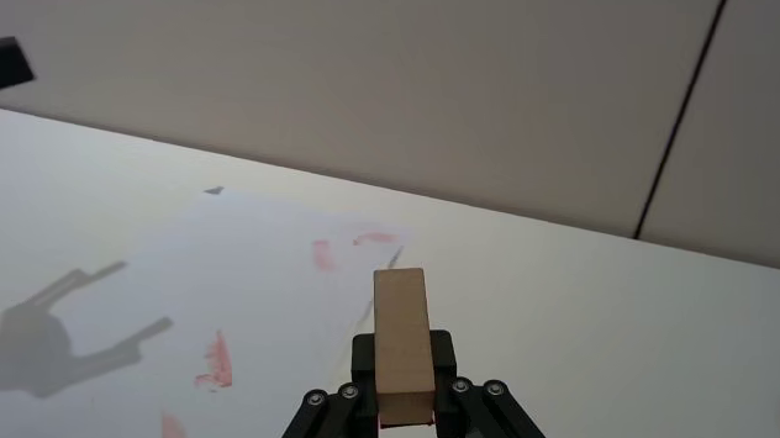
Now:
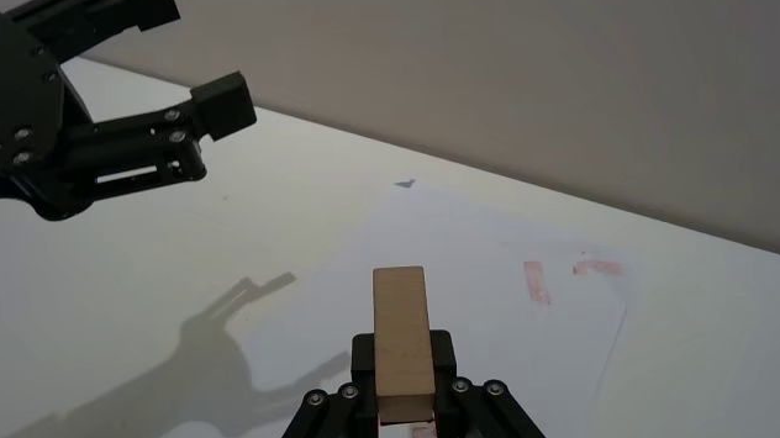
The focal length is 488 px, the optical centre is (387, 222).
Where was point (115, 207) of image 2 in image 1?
out of view
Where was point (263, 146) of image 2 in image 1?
[108, 162]
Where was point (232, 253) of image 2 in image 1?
[65, 251]
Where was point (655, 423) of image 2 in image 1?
hidden
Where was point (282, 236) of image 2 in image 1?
[117, 233]
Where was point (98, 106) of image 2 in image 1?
out of view
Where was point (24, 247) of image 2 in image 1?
out of view
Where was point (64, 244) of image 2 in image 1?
out of view
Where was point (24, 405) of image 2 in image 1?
out of view
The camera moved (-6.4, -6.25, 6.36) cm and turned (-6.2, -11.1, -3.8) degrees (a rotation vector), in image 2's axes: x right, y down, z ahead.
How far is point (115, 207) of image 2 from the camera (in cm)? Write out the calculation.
In image 1: out of view, so can't triangulate
Depth by eye ~ 43.8 cm
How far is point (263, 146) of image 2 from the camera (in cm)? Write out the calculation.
In image 1: (108, 162)
Lens distortion: small
With the camera's turn undone = (108, 162) rotated by (6.2, 11.1, 3.8) degrees = (224, 100)
Disparity in y = 100 - 146 = -46 px
Pixels from centre = 100 - 222 = -122 px
Depth = (focal length * move down - pixels from centre * move ahead) / disparity = (488 * (-6.25) - (-122) * 6.36) / (-46) = (-3050 - (-775.92)) / (-46) = -2274.08 / (-46) = 49.4 cm
